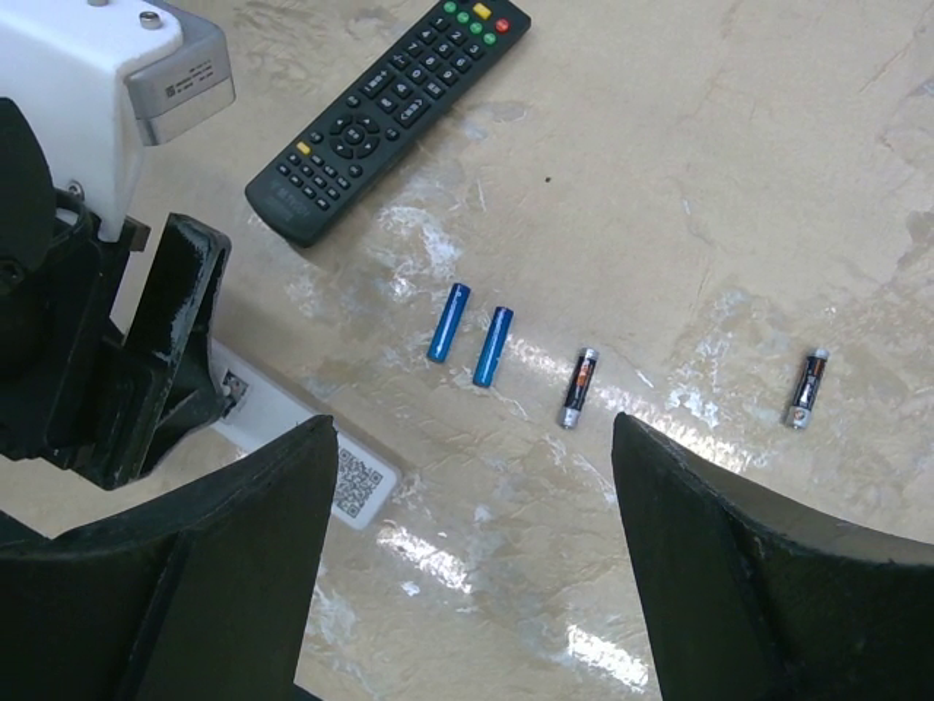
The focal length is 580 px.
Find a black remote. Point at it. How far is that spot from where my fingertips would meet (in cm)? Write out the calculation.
Where the fingertips would meet: at (473, 428), depth: about 14.9 cm
Black remote: at (377, 120), depth: about 30.8 cm
Ahead = object depth - fingertip depth = 30.8 - 14.9 = 15.9 cm
Right of the fingertips: about -5.3 cm
Down from the fingertips: about -14.6 cm
Distance = sqrt(ahead^2 + right^2 + down^2) = sqrt(15.9^2 + (-5.3)^2 + (-14.6)^2) = 22.2 cm
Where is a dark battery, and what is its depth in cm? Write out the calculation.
Position in the image: (815, 365)
Edge pixels: (795, 428), (819, 350)
Apparent span = sqrt((819 - 795)^2 + (428 - 350)^2) = 82 px
Real span: about 4.3 cm
Distance = focal length * real span / apparent span = 580 * 4.3 / 82 = 30.4 cm
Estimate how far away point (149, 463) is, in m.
0.222
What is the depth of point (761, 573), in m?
0.072
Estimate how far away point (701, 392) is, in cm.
30.5
